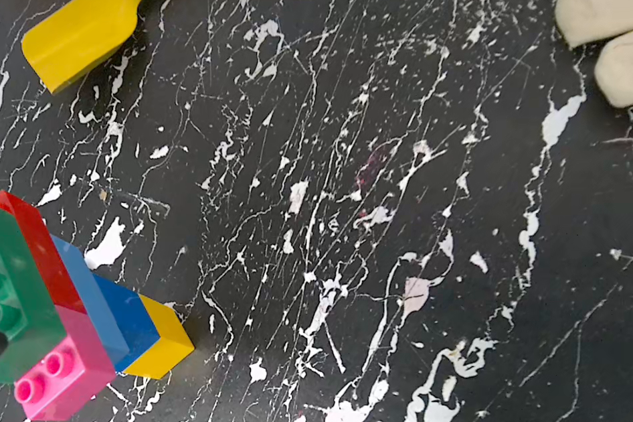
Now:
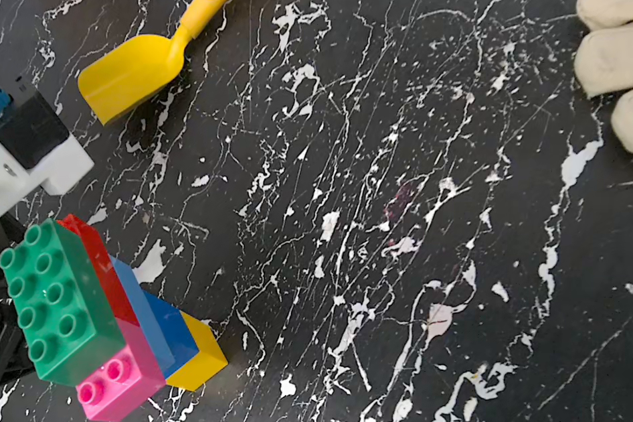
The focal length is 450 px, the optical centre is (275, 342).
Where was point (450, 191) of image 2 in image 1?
[425, 155]
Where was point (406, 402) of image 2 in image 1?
[382, 383]
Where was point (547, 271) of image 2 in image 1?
[527, 238]
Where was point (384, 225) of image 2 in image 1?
[355, 194]
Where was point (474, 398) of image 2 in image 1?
[453, 376]
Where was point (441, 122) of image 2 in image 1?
[414, 80]
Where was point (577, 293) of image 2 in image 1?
[559, 260]
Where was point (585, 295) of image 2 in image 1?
[567, 262]
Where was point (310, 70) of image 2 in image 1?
[273, 27]
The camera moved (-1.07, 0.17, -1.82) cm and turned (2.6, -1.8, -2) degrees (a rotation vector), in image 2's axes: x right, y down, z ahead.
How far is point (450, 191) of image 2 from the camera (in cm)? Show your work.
In image 1: (425, 155)
Lens distortion: small, but non-square pixels can throw off triangulation
Depth by eye ~ 27.8 cm
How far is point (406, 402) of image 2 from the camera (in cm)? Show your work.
In image 1: (382, 383)
Lens distortion: small
Without the rotation = (382, 383) rotated by (-2.6, 1.8, 2) degrees = (396, 408)
Shift in x = 396 - 406 = -10 px
Pixels from centre = 396 - 275 = 121 px
Depth = (focal length * move right - pixels from centre * move ahead) / shift = (450 * (-1.07) - 121 * (-1.82)) / (-10) = (-481.5 - (-220.22)) / (-10) = -261.28 / (-10) = 26.1 cm
